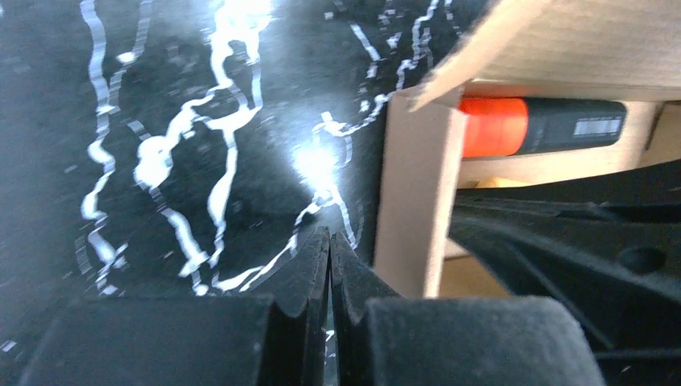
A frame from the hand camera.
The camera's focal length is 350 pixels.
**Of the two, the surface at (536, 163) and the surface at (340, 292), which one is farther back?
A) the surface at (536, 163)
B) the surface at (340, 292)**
A) the surface at (536, 163)

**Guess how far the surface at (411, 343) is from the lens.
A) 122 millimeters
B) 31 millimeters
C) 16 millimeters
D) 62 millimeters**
B) 31 millimeters

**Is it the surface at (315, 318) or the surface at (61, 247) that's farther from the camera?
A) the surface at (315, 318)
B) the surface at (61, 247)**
B) the surface at (61, 247)

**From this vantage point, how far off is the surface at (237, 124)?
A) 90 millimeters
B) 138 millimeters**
B) 138 millimeters

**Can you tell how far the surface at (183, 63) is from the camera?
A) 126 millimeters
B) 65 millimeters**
A) 126 millimeters

